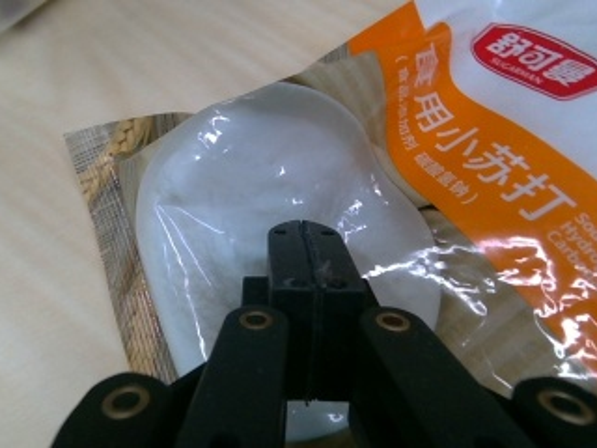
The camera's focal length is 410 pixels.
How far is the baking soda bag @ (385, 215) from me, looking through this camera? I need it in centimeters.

About 12.7 cm.

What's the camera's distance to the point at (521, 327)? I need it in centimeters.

About 11.4 cm.

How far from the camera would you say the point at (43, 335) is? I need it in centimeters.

About 11.3 cm.

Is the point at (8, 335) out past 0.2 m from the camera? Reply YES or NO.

NO.

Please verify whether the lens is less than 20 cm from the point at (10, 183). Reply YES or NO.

YES.

